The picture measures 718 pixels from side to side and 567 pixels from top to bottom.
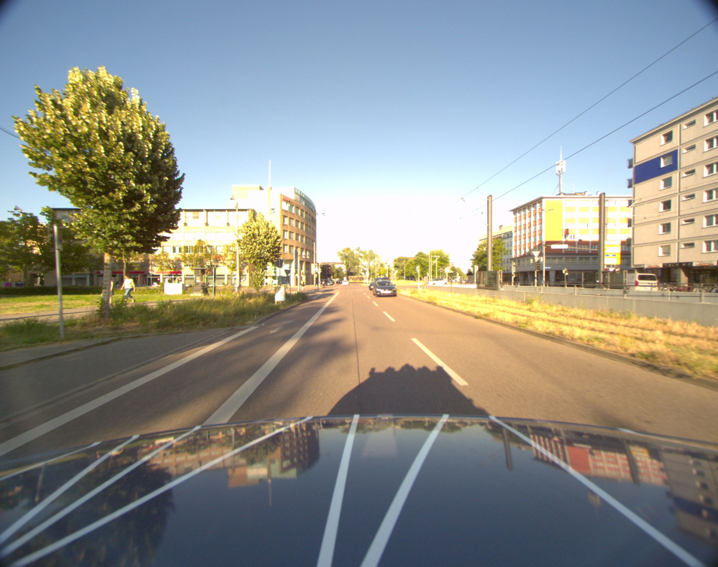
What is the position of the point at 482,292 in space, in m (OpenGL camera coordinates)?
(8.81, -0.61, -18.86)

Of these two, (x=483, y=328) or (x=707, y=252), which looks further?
(x=707, y=252)

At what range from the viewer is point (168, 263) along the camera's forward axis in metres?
63.6

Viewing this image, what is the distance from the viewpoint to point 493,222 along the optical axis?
1800cm

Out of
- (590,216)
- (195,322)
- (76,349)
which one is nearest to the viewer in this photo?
(76,349)

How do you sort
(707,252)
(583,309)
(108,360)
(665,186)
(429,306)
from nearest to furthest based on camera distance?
(108,360) → (583,309) → (429,306) → (707,252) → (665,186)

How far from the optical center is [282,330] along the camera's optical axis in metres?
9.15

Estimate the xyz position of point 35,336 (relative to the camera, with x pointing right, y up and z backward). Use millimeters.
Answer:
(-7474, -1237, -6043)

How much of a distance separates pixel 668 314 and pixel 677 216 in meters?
38.9

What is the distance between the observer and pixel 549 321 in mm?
9207

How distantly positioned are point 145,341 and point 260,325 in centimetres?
349

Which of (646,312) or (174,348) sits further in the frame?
(646,312)

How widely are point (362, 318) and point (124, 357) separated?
7.61m

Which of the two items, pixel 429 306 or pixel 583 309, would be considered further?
pixel 429 306

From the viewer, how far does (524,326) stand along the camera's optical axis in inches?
305

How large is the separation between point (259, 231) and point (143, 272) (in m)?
64.8

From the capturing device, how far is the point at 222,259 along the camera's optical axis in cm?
6742

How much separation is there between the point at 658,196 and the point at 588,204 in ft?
130

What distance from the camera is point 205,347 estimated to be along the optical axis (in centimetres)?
707

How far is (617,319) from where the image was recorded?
887 cm

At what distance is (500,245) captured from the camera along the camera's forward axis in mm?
78527

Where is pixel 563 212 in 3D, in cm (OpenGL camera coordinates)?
(5162, 1781, -6692)

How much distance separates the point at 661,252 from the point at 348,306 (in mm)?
43192
